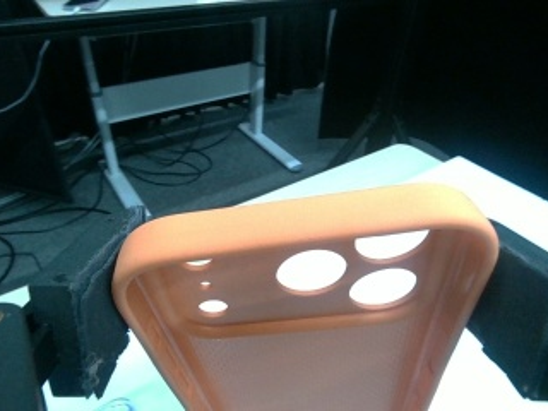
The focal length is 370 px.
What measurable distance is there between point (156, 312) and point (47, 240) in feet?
4.847

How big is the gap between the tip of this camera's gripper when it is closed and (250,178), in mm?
1565

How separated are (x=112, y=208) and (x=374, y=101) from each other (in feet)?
3.821

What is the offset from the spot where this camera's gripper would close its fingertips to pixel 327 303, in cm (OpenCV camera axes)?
(0.7, 1.5, -2.9)

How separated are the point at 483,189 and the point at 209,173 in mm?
1312

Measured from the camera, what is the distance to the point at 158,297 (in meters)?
0.079

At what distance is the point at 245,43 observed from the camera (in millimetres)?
1759

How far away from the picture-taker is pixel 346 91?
1.564 meters

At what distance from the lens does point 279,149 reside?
71.39 inches

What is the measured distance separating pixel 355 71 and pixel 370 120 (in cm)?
21.6

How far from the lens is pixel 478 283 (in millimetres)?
74

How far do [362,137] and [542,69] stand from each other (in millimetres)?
728

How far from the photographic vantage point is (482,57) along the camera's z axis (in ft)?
3.764

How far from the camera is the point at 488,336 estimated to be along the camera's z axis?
8.0 cm

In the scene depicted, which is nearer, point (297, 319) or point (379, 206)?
point (379, 206)

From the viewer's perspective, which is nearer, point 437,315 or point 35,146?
point 437,315

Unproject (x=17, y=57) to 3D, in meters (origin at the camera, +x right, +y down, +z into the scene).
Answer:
(-0.669, -0.387, 0.939)

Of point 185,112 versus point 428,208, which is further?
point 185,112

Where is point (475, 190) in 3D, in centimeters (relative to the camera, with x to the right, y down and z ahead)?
(26.9, -2.0, 50.6)

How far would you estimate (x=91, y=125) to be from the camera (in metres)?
1.723

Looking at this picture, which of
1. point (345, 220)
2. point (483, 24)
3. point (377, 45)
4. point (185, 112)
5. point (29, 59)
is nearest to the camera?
point (345, 220)

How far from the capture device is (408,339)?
9.3cm

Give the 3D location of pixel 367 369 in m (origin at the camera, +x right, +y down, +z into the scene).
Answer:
(0.025, 0.045, 0.102)

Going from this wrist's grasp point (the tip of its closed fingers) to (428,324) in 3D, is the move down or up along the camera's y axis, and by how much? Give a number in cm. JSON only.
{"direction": "down", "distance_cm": 2.1}

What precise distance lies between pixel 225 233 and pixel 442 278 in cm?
4.7

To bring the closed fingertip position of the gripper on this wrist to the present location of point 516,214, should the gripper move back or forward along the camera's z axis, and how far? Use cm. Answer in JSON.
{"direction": "forward", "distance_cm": 35.8}

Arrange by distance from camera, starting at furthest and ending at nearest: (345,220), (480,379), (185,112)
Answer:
(185,112) > (480,379) > (345,220)
